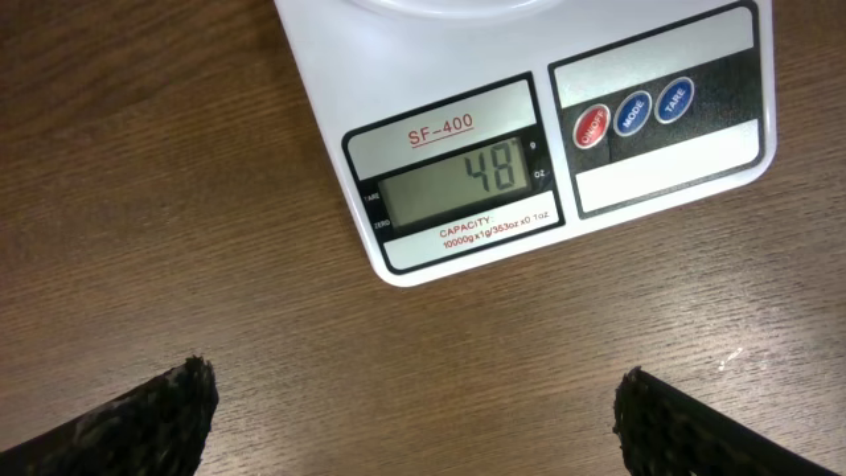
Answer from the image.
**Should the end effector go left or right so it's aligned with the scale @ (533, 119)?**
right

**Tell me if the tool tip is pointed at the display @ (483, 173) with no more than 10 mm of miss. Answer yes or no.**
no

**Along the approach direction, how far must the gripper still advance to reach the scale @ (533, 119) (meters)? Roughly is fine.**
approximately 0.08 m

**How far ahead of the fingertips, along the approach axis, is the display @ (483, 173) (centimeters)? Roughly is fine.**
approximately 8 cm

